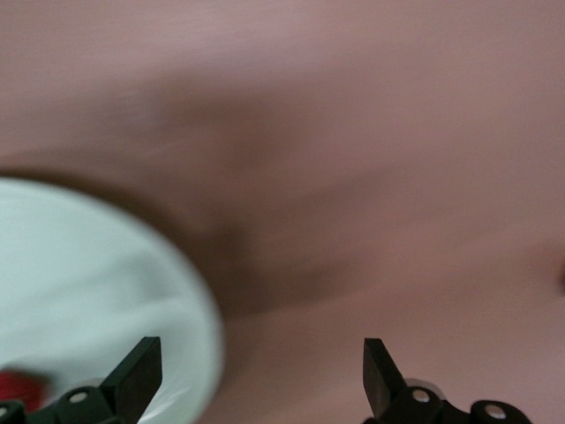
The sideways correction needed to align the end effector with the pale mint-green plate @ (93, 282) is 9.4 cm left.
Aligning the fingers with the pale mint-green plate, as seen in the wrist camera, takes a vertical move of 2.4 cm up.
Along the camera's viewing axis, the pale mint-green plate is 18.5 cm out.
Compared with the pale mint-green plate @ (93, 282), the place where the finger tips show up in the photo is lower.
